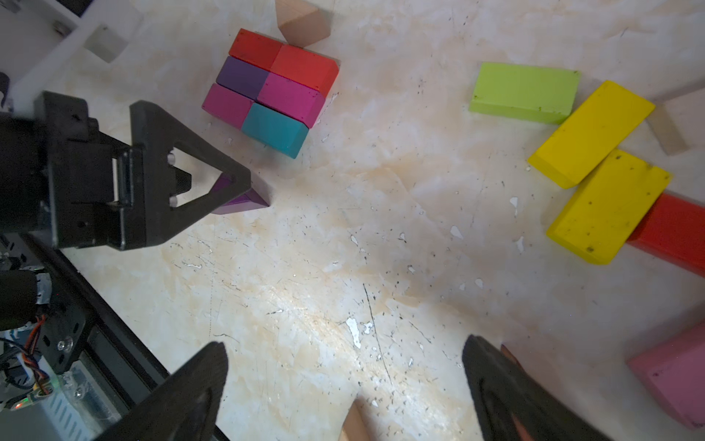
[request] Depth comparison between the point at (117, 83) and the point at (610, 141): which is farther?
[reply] the point at (117, 83)
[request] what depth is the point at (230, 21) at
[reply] 11.3 inches
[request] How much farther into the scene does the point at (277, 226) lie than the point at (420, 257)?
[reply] 1.6 inches
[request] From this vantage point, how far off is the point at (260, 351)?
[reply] 8.5 inches
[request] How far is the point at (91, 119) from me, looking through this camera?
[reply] 4.8 inches
